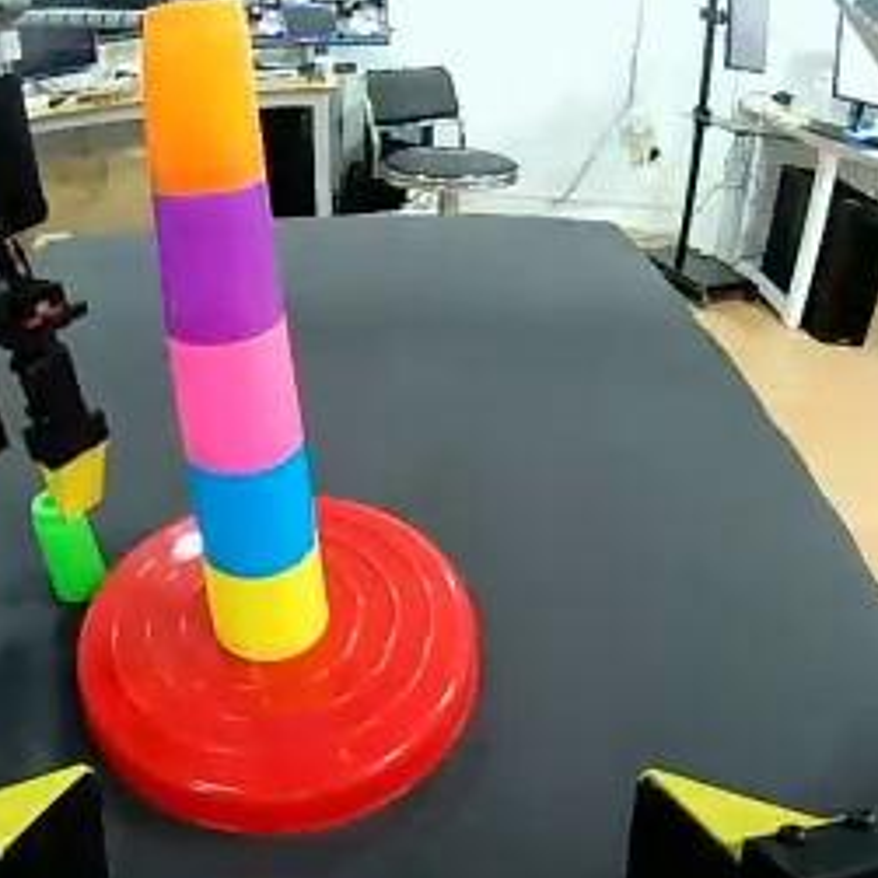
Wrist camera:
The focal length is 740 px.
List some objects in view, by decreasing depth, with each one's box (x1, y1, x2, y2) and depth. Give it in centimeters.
computer monitor: [17, 24, 98, 80], 226.2 cm
black office chair: [367, 66, 521, 217], 189.6 cm
green cylinder: [31, 493, 108, 605], 32.7 cm
red round base: [80, 497, 479, 833], 25.8 cm

